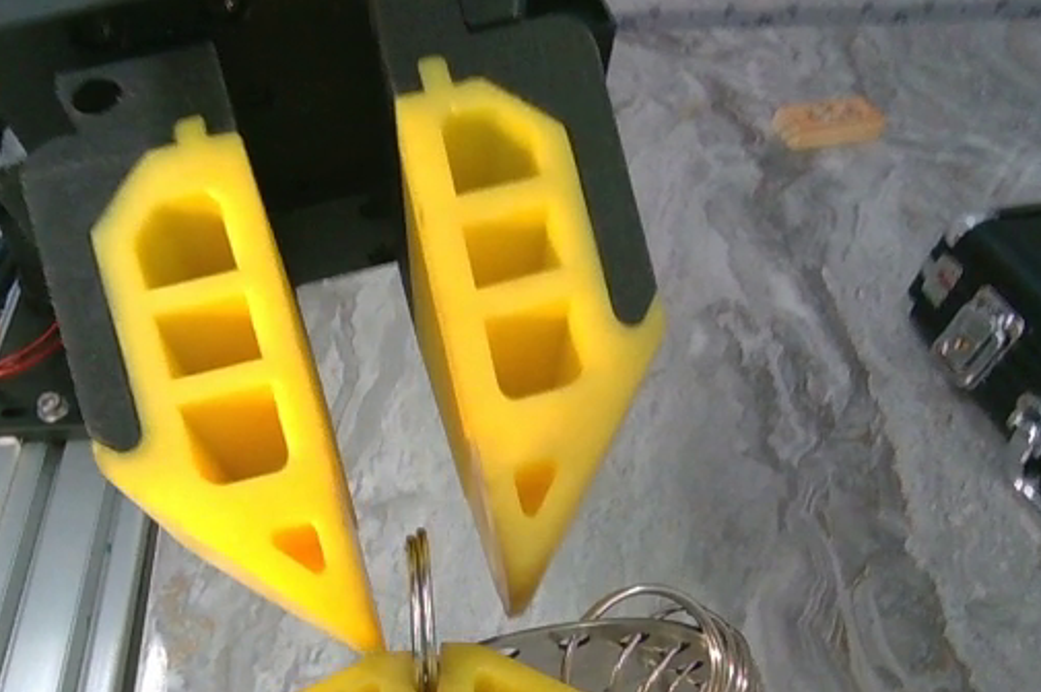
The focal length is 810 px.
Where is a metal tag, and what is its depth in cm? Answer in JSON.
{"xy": [984, 326], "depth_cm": 34.1}
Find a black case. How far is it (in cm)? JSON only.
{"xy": [994, 285], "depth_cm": 34.0}
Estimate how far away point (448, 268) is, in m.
0.10
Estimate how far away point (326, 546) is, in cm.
9.0
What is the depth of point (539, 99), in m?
0.10
